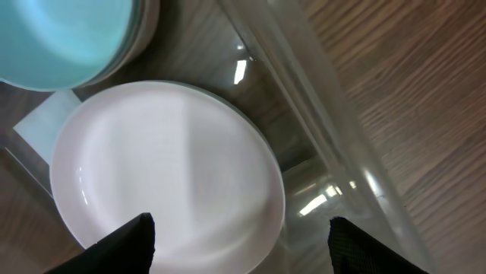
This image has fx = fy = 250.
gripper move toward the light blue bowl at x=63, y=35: 12.7 cm left, 6.1 cm up and 11.5 cm forward
